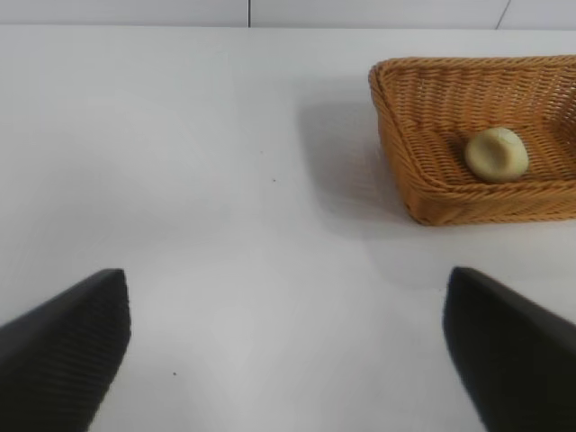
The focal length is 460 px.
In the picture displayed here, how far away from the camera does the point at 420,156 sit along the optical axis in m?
0.522

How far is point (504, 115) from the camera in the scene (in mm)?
568

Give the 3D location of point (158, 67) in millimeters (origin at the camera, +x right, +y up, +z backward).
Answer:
(-170, 174, -602)

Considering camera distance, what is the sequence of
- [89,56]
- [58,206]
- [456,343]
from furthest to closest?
[89,56] > [58,206] > [456,343]

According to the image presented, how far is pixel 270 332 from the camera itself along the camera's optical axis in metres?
0.390

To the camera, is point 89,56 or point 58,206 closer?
point 58,206

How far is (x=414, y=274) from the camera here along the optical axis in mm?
432

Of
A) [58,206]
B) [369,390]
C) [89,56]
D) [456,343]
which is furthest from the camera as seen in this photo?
[89,56]

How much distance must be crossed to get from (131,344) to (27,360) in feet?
1.046

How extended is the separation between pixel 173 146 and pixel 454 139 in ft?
1.065

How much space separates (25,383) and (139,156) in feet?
1.458

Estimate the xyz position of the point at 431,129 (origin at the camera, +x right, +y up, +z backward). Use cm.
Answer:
(16.7, 8.8, -55.7)

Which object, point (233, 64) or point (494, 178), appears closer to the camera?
point (494, 178)

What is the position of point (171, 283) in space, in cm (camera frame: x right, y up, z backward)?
(-10.5, -7.0, -41.0)

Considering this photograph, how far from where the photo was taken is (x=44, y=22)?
668 millimetres

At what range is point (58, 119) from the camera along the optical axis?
20.76 inches

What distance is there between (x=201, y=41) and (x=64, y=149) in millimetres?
249

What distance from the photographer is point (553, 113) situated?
1.875 feet

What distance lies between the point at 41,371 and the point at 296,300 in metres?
0.333

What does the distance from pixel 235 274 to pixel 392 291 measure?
0.468 ft

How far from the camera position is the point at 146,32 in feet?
2.124

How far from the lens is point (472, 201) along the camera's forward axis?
38.9 cm

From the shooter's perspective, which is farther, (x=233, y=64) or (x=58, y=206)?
(x=233, y=64)
